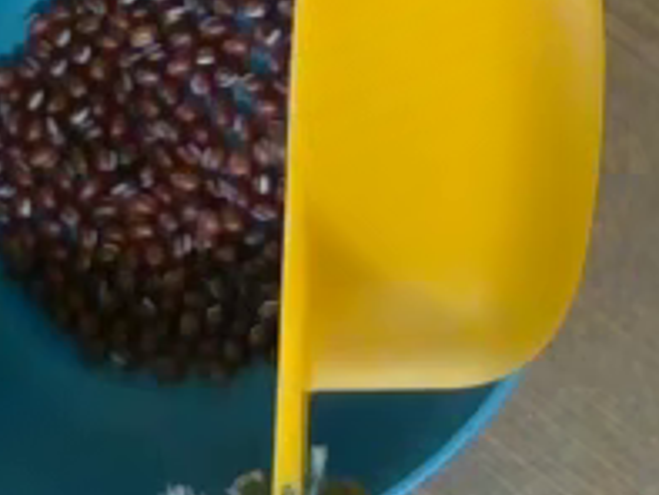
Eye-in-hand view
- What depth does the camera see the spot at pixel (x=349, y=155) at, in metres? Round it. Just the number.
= 0.10
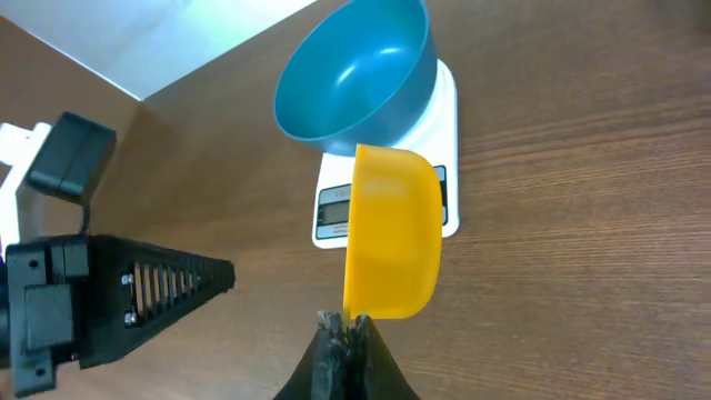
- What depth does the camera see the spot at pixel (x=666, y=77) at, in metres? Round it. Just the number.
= 0.27
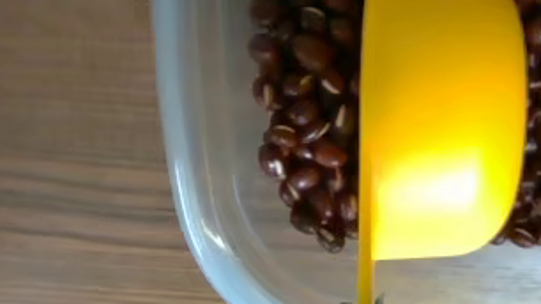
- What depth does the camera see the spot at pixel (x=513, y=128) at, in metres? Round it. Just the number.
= 0.10
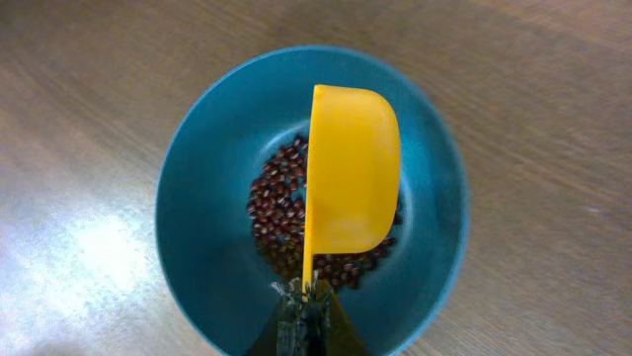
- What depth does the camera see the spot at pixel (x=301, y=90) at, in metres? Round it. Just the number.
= 0.20
